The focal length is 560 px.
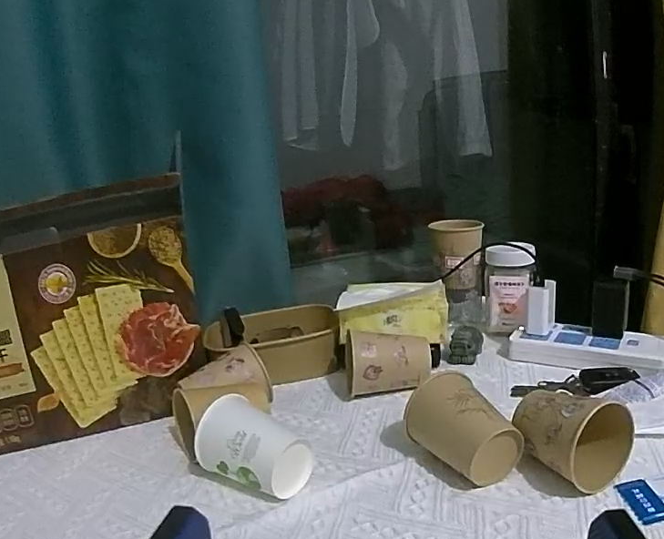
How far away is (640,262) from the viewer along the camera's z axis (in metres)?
1.030

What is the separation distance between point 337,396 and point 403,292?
14.2 centimetres

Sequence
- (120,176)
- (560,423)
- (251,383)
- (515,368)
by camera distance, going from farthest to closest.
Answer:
(120,176) → (515,368) → (251,383) → (560,423)

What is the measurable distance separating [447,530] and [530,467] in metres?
0.104

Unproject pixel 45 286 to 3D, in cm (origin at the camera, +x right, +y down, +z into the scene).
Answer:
(-29.4, 0.7, 52.3)

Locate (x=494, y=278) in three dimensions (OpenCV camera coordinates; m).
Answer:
(0.205, 0.008, 0.691)

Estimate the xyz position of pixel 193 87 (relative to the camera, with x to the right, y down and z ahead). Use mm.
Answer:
(-164, -216, 621)

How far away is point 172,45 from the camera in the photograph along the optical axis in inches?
23.85

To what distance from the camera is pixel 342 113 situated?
46.07 inches

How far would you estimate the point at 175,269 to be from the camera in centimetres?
57.0

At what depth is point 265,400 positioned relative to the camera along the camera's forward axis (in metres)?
0.518

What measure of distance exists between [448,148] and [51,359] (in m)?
1.088

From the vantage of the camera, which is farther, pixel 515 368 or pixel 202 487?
pixel 515 368

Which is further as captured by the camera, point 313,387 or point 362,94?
point 362,94

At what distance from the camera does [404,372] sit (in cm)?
56.8

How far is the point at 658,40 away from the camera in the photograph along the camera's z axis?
0.903m

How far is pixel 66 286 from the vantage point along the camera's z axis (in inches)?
20.88

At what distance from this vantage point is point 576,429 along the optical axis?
360 millimetres

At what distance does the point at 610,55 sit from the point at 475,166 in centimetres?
47.1

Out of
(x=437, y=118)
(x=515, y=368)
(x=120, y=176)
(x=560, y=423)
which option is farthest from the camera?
(x=437, y=118)

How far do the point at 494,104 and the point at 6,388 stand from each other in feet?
4.008

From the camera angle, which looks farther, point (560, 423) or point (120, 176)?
point (120, 176)

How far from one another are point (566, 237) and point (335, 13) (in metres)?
0.714
